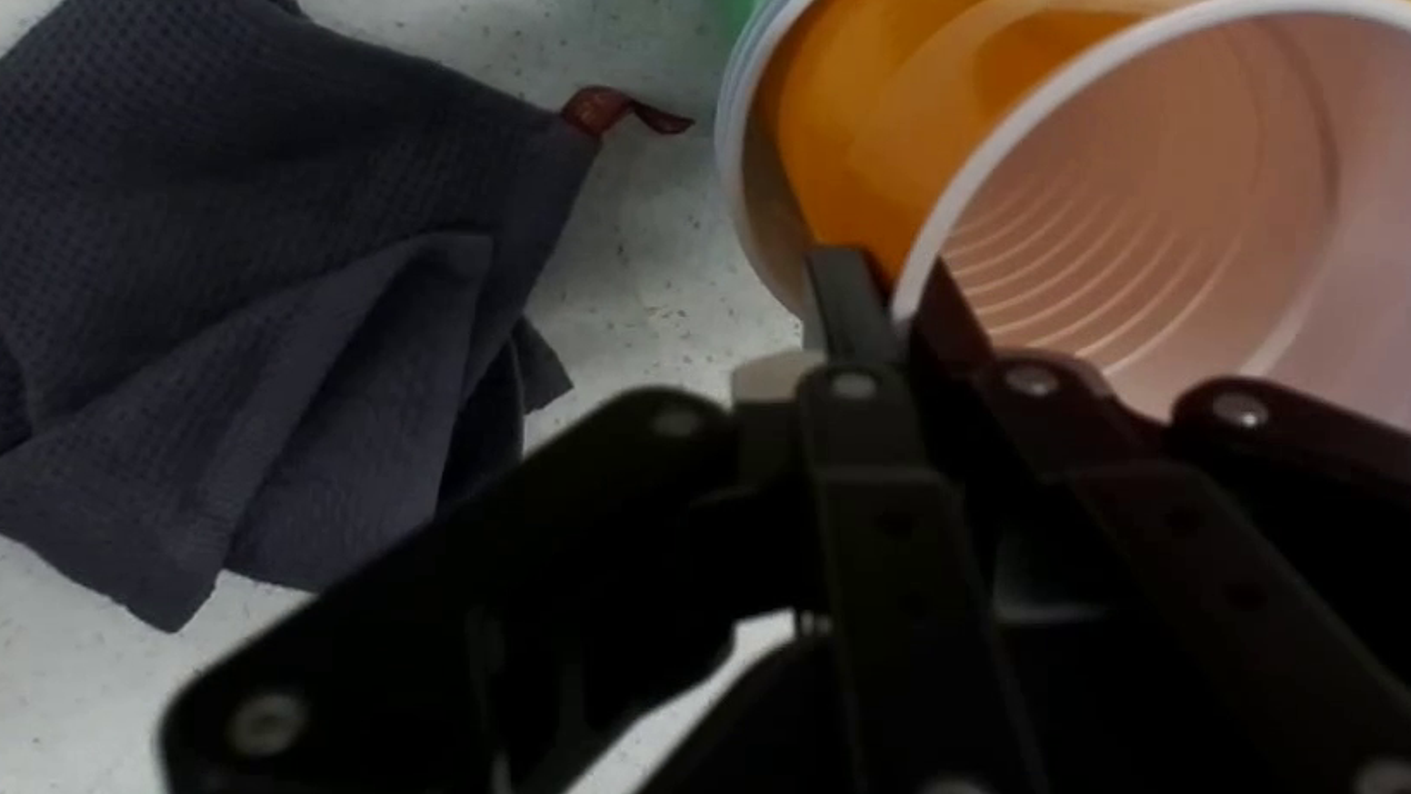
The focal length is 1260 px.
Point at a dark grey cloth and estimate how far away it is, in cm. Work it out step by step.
Location: (257, 207)
Endpoints: (63, 571), (374, 47)
Apparent size = sqrt((374 - 63)**2 + (571 - 47)**2) = 609 px
Real size ~ 17.6 cm
Distance from the camera = focal length * real size / apparent size = 1260 * 17.6 / 609 = 36.4 cm
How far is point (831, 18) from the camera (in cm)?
22.5
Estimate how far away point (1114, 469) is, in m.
0.11
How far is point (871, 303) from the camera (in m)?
0.15
